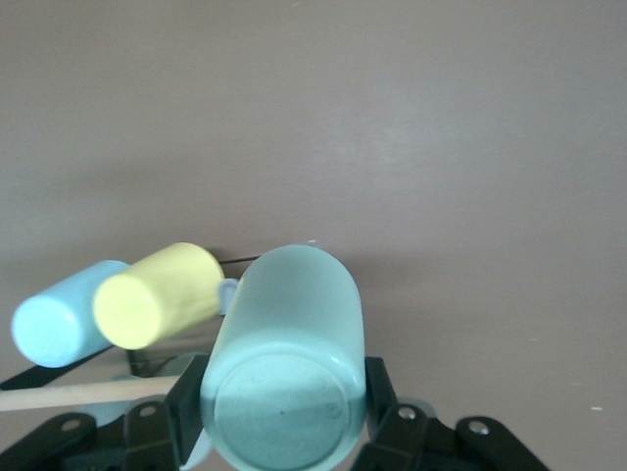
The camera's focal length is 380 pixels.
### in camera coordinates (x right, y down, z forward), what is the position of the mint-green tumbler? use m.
(-0.010, 0.048, 0.121)

